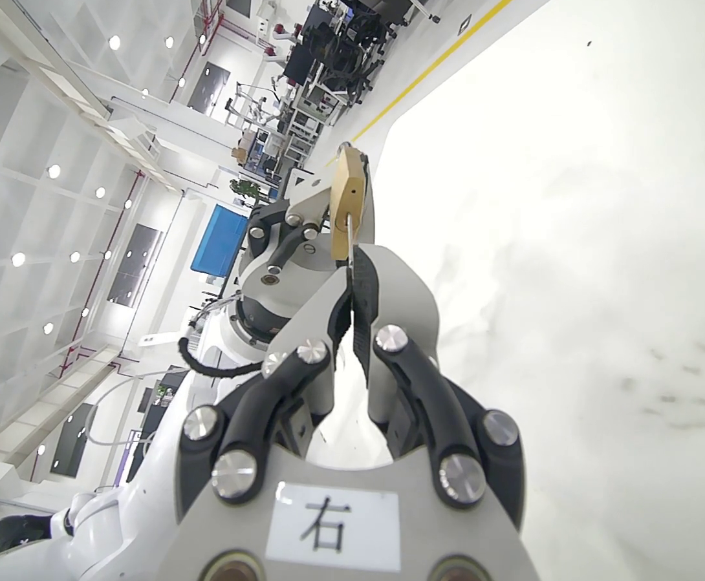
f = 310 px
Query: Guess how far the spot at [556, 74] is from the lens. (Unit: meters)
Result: The depth is 0.269 m.
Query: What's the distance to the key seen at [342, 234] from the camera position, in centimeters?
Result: The depth is 14.8 cm.
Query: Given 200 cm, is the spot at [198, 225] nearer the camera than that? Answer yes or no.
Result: No.
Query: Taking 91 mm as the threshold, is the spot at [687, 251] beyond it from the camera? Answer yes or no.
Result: Yes.
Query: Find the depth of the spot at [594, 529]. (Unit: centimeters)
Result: The depth is 17.0 cm.
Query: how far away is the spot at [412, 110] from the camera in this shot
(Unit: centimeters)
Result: It's 52.7 cm away.
